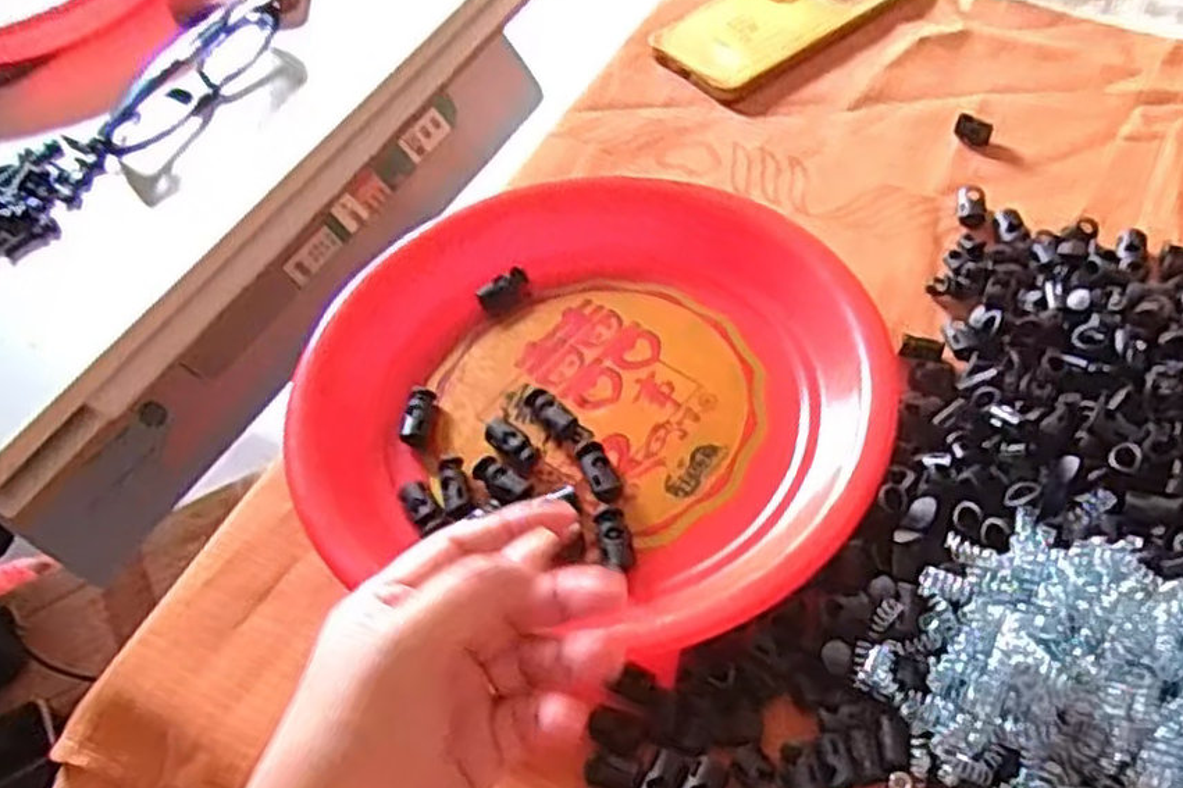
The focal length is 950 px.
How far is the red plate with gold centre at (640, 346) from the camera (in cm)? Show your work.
Endpoints: (285, 423), (898, 423)
Actual size ≈ 27.5 cm
Apparent size = 898 − 285 = 613 px
Depth = focal length × actual size / apparent size = 950 × 27.5 / 613 = 42.6 cm
